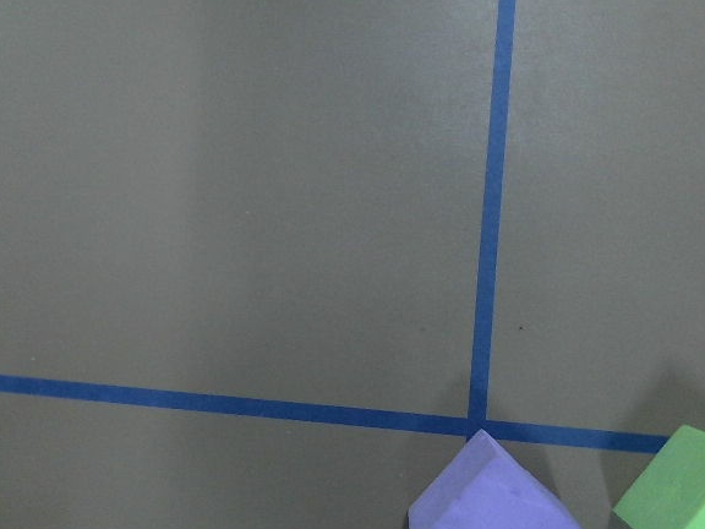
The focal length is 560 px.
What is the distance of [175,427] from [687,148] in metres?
0.33

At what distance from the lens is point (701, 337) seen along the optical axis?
1.004 ft

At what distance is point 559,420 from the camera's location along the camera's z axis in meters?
0.31

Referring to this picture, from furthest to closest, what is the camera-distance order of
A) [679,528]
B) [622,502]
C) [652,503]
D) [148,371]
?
[148,371]
[622,502]
[652,503]
[679,528]

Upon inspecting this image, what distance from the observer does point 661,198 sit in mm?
314

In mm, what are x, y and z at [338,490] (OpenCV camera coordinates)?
(-8, 126, 317)

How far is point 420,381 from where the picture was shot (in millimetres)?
318

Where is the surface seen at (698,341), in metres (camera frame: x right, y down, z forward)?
(0.190, 0.042, 0.306)

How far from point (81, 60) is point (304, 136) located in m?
0.15

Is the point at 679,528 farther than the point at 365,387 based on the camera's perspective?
No

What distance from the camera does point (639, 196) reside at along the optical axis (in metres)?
0.32

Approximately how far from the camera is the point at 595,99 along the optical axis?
1.056ft

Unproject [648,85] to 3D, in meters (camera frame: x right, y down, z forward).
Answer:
(0.170, -0.103, 0.320)

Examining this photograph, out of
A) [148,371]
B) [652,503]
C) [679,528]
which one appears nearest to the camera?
[679,528]

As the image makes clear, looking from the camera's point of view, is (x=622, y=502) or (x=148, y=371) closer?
(x=622, y=502)

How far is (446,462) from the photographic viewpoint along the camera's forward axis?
1.026ft

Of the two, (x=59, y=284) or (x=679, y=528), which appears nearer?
(x=679, y=528)

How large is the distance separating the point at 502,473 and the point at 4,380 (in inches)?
11.38

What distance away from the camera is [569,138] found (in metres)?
0.32

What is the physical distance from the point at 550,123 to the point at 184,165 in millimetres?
217

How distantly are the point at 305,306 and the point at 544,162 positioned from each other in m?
0.16

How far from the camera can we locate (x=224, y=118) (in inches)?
13.41

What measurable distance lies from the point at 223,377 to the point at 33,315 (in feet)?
0.40
